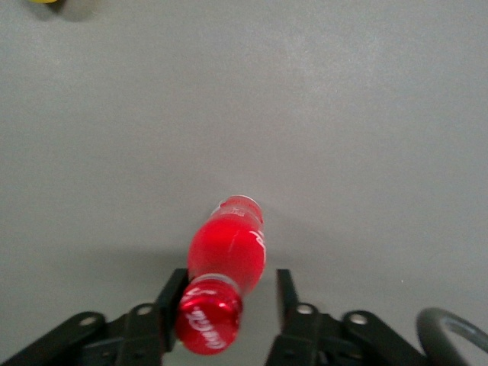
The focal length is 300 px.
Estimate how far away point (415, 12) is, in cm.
27.8
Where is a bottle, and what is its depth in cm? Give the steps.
Location: (227, 251)
Edges: (188, 268), (258, 281)
Size in pixels = √((258 - 188)² + (281 - 268)²) = 71 px
Actual size ≈ 3.9 cm
Distance = focal length · actual size / size in pixels = 300 · 3.9 / 71 = 16.5 cm
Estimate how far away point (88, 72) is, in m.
0.287
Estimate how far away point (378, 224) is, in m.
0.300
